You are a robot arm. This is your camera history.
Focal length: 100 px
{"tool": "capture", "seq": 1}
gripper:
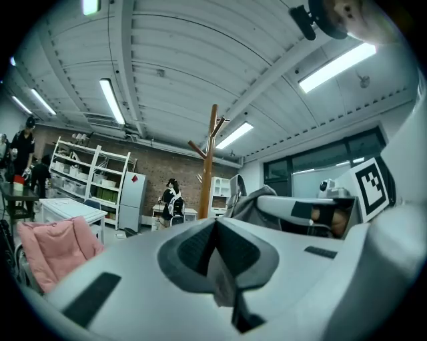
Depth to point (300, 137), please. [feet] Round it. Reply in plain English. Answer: It's about 7 feet away.
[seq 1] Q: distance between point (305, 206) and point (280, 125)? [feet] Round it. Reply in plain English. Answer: Approximately 8 feet.
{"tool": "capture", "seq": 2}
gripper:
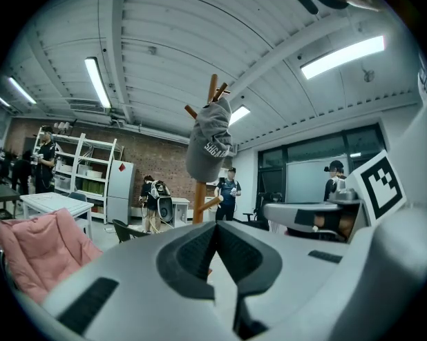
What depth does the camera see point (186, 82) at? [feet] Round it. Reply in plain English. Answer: Close to 5 feet.
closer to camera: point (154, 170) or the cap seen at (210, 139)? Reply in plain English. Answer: The cap seen at (210, 139) is nearer.
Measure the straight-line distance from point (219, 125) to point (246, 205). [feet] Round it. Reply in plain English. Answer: ~11 feet
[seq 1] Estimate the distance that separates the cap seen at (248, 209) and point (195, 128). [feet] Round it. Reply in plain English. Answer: Straight line: 8 feet.
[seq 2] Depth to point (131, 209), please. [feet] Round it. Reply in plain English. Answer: Looks like 8 feet.
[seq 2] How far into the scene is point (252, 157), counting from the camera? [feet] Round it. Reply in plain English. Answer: It's roughly 11 feet from the lens.
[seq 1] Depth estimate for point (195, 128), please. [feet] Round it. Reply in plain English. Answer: I'd estimate 8 feet.
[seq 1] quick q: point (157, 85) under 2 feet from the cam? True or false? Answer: false
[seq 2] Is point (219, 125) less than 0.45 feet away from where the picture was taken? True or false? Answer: false
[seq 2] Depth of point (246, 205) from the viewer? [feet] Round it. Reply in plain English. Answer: The camera is 11 feet from point (246, 205).
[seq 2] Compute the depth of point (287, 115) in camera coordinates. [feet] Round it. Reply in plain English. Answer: I'd estimate 6 feet.
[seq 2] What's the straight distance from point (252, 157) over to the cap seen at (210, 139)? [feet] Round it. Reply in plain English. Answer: I'd say 11 feet.
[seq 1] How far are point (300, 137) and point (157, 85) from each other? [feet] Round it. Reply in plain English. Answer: My estimate is 11 feet.
